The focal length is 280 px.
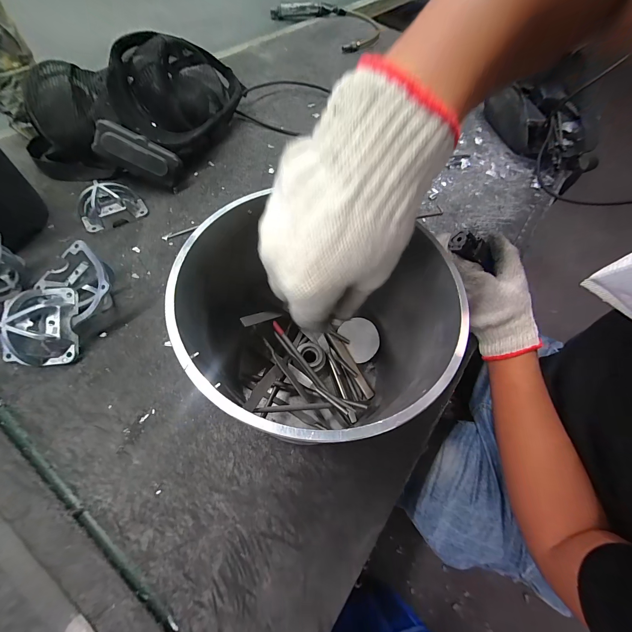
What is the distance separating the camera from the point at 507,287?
1.018 feet

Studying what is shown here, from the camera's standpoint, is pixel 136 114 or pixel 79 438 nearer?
pixel 79 438

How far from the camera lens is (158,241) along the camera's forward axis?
39.7 cm

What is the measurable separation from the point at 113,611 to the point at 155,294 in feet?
0.99

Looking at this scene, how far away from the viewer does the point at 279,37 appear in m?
0.77

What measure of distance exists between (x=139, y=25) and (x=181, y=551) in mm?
1304

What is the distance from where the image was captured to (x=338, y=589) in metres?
0.23

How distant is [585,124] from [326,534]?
91.4 cm

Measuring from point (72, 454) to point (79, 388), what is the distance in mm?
66

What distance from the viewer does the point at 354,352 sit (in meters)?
0.30

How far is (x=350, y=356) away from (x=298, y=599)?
0.21 meters

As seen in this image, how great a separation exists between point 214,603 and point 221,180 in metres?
0.53

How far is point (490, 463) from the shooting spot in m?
0.39

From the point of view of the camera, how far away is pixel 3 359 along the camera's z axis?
0.30 meters

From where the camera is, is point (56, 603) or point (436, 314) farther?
point (56, 603)

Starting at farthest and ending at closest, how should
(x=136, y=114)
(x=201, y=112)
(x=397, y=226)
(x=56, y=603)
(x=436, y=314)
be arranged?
(x=201, y=112)
(x=136, y=114)
(x=56, y=603)
(x=436, y=314)
(x=397, y=226)

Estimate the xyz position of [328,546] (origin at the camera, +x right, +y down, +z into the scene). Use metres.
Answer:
(0.011, 0.207, 0.249)

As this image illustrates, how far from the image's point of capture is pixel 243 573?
0.24 m

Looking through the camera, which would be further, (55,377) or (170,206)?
(170,206)

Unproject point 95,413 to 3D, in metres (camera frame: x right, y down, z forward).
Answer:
(-0.228, 0.101, 0.286)

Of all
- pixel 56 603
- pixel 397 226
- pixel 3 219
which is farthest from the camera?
pixel 3 219

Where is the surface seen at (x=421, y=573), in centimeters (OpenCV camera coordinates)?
(33.0, 80.9, 86.8)

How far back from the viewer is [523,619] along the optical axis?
0.83 meters
